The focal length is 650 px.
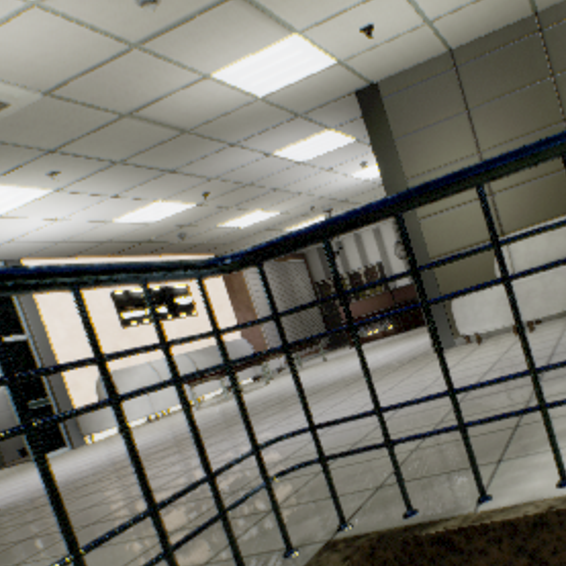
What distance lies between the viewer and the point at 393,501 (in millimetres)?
2233

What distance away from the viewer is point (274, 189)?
12105mm

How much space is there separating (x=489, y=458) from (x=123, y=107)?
5.70 meters

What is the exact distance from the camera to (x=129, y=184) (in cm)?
961

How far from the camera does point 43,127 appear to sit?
23.3ft

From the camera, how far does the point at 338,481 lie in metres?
2.84

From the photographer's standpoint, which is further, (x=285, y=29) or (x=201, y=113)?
(x=201, y=113)

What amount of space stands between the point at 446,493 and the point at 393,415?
2.03 metres

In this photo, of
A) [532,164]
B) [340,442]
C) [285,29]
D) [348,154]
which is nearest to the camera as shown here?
[532,164]

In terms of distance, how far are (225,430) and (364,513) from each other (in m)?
4.63

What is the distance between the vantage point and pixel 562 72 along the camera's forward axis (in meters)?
7.09

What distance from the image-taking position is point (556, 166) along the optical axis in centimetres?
715

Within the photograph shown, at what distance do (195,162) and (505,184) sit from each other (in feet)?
13.6

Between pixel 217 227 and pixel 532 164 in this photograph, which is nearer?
pixel 532 164

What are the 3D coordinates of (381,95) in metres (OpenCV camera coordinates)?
(1.24, -2.19, 8.06)

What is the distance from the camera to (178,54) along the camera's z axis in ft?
20.4

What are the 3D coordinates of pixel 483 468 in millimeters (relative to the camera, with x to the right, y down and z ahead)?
(736, 682, 2242)

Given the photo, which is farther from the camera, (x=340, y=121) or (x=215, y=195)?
(x=215, y=195)

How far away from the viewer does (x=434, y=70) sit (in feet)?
25.5

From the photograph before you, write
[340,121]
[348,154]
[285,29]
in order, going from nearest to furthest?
[285,29] → [340,121] → [348,154]

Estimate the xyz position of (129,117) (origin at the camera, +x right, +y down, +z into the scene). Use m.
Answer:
(-1.44, -1.61, 7.37)

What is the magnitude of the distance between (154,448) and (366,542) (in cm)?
563

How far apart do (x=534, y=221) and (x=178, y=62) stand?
4.03m
